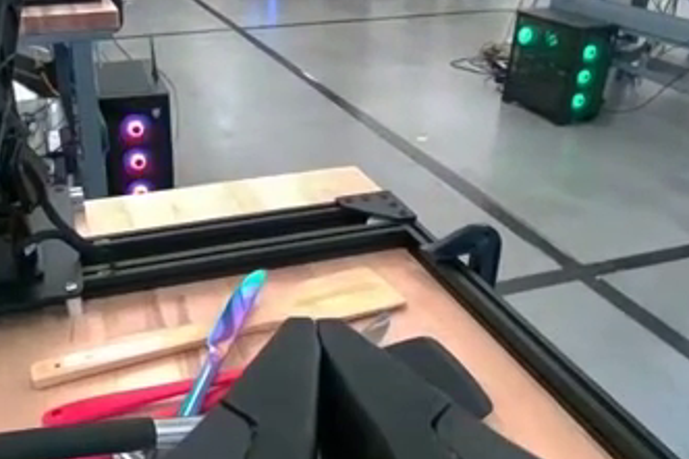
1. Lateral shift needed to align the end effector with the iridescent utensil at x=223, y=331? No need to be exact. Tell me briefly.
Estimate: 0.04 m to the left.
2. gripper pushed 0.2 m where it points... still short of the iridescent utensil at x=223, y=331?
yes
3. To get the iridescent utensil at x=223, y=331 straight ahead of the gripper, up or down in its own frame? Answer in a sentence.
You'd move down.
